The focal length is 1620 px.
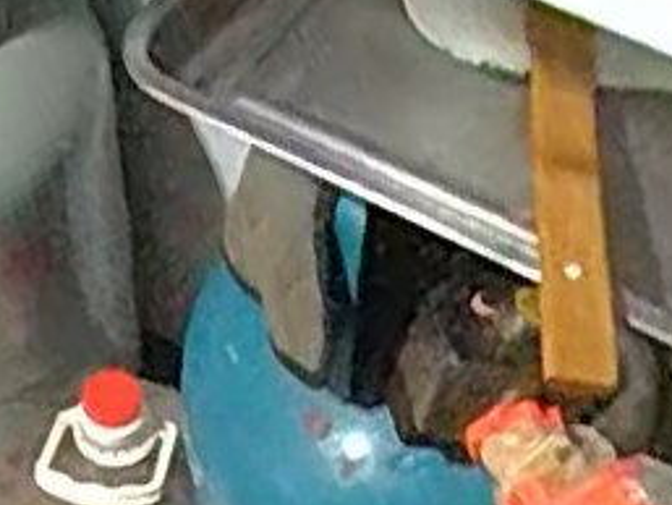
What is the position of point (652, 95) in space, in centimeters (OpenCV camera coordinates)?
(14.9, -7.4, 78.2)

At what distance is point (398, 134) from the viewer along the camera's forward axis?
83.6cm

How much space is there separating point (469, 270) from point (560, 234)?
0.129 metres

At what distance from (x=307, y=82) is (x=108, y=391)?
42.6 cm

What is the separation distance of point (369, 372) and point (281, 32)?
0.186 meters

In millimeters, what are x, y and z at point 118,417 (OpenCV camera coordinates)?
(-157, 119, 1163)

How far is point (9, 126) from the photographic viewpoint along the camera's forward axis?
1113 millimetres

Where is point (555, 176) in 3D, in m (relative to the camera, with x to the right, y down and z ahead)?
(0.093, -0.032, 0.698)

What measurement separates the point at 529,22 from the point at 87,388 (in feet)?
1.638

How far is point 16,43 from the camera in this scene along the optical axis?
1.064 metres

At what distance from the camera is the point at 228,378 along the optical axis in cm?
105.2

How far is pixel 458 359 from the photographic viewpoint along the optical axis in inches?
31.43

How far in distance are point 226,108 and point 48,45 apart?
0.307 meters

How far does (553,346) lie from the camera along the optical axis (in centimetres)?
64.2

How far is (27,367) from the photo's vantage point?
1.187 meters

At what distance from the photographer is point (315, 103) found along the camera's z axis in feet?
2.680

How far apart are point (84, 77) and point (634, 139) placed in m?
0.453

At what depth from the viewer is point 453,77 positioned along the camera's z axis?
2.678 ft
